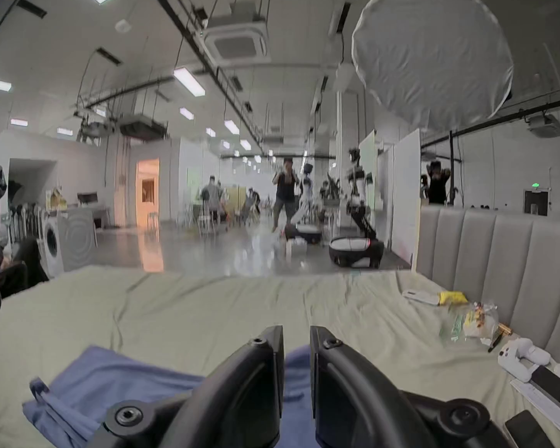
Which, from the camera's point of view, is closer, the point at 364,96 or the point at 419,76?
the point at 419,76

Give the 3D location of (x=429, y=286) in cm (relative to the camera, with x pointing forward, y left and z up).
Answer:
(76.1, -63.4, -26.0)

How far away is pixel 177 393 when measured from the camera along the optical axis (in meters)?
0.31

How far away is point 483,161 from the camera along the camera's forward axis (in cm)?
480.8

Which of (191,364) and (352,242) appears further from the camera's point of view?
(352,242)

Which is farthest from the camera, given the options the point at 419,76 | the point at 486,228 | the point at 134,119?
the point at 134,119

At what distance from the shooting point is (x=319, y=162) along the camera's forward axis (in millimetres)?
7046

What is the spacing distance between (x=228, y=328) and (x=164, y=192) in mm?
7242

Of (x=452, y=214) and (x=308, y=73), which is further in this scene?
(x=308, y=73)

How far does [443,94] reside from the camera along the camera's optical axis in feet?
2.52

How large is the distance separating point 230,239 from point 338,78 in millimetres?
4247

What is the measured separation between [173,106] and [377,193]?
7.12m

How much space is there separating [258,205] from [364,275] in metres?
6.16

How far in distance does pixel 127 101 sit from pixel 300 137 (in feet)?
20.49

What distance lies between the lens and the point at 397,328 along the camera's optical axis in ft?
1.70

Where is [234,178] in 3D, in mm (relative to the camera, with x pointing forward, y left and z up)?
(7406, 1581, 1561)

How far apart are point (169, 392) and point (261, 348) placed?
1.363 ft

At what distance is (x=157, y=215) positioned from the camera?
21.113ft

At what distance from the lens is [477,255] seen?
0.56 m

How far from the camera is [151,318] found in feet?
1.92

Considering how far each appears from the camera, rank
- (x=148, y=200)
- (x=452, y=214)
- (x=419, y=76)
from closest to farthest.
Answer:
(x=452, y=214), (x=419, y=76), (x=148, y=200)

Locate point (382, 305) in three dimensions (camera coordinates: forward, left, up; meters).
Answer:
(0.670, -0.353, -0.284)

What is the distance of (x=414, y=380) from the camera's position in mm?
316
